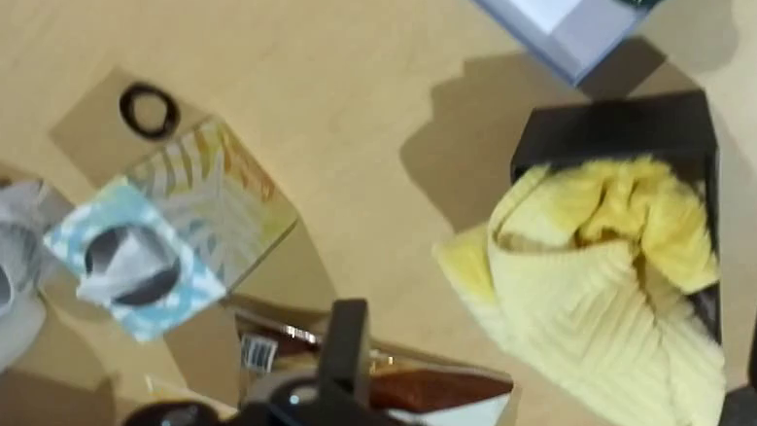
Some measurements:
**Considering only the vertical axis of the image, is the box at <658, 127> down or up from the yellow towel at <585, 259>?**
Up.

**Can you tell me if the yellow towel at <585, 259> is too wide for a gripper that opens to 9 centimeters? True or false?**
True.

